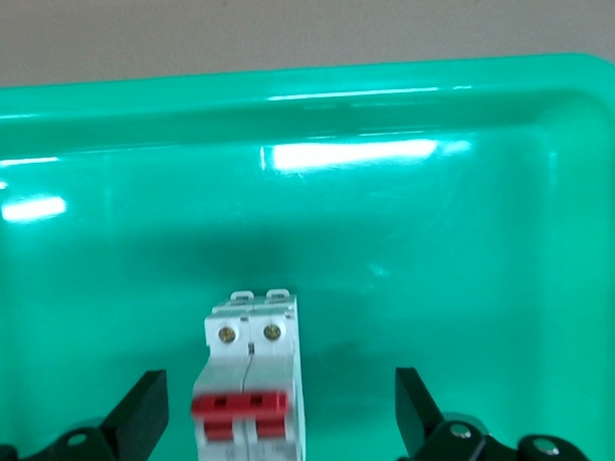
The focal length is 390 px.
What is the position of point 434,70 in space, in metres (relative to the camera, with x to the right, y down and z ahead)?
(0.052, -0.065, 0.157)

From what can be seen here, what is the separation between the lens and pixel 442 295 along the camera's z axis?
0.642 ft

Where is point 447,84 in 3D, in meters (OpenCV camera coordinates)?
(0.058, -0.060, 0.161)

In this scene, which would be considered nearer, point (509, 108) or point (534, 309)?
point (509, 108)

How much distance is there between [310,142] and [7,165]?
0.149 metres

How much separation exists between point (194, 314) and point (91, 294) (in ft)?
0.174

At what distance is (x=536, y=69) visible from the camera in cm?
15.9

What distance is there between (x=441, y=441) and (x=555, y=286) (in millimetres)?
128

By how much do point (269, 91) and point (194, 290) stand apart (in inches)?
4.06

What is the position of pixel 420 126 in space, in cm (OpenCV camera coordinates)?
(5.4, -5.0, 18.6)

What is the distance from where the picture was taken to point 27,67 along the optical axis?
18.5 cm

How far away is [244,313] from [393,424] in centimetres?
10.6

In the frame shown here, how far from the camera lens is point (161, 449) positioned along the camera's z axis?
20.3 cm

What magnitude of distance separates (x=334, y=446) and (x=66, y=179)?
0.632ft

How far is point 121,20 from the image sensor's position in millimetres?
184

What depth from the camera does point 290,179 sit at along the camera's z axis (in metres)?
0.191

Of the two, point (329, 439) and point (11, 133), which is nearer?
point (11, 133)

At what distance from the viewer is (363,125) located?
0.184 metres

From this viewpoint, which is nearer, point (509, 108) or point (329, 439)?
point (509, 108)

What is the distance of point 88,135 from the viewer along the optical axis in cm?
17.9

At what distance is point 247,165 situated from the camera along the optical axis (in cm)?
19.0
